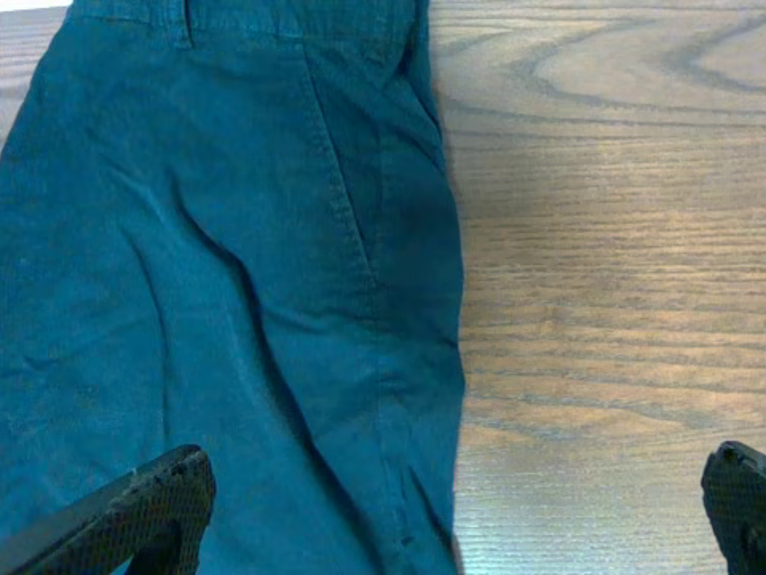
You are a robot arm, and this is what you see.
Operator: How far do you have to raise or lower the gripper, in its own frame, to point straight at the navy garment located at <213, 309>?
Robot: 5.2 centimeters down
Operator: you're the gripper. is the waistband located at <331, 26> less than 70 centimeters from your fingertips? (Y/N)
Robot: Y
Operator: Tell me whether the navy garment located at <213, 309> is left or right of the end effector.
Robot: left
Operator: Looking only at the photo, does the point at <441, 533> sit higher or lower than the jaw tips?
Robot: lower
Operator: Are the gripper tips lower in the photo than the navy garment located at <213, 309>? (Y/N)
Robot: Y
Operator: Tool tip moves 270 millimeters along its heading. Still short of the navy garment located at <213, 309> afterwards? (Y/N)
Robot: N
